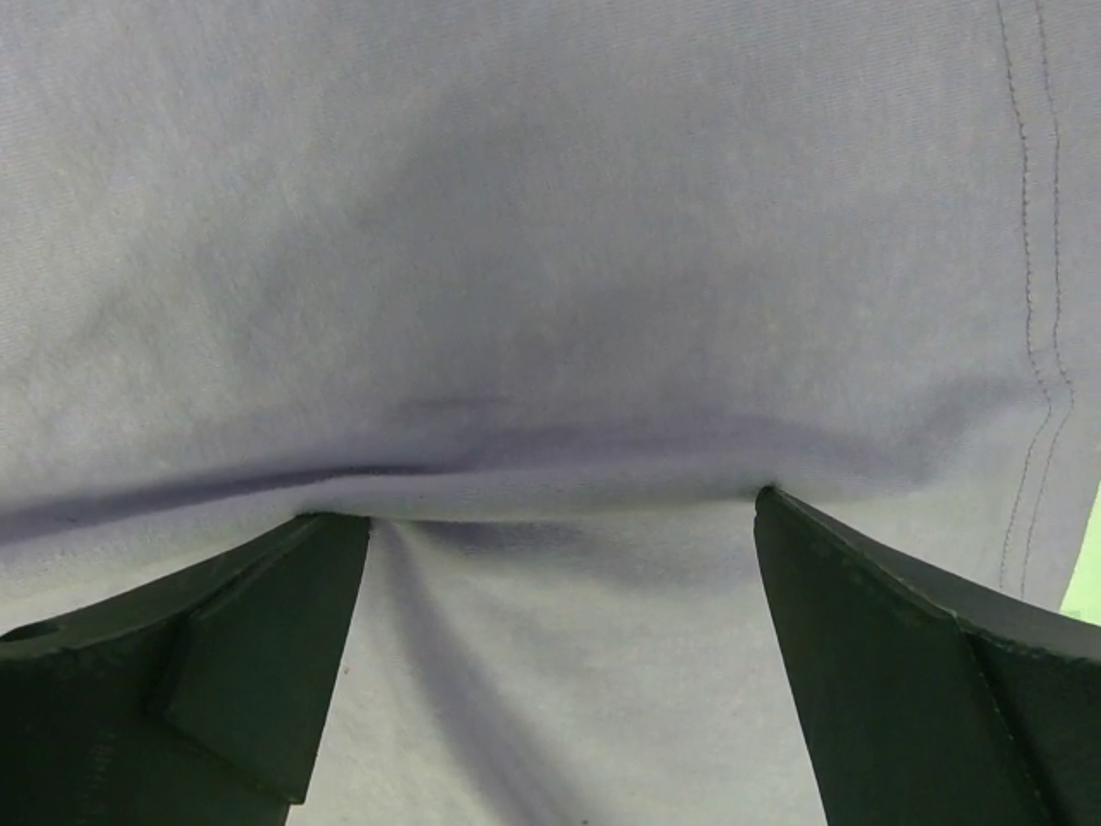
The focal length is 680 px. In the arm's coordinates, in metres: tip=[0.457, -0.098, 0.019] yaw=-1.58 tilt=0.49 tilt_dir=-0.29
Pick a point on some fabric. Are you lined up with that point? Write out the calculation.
Fabric: pixel (522, 283)
Where the gripper would land: (557, 505)
Gap right in the picture ≈ -0.006 m
Gap up in the picture ≈ 0.048 m
Picture right, in the arm's axes = (cos(yaw), sin(yaw)) = (cos(-1.58), sin(-1.58)) = (-0.009, -1.000)
Picture up, in the arm's axes = (-sin(yaw), cos(yaw)) = (1.000, -0.009)
Move = gap right × picture right + gap up × picture up = -0.006 × (-0.009, -1.000) + 0.048 × (1.000, -0.009) = (0.048, 0.006) m
Goal = tip + move = (0.457, -0.098) + (0.048, 0.006) = (0.505, -0.092) m
Distance to move = √(0.048² + 0.006²) = 0.048 m
Lined up (within 0.02 m)? 0.048 ≥ 0.02, so no
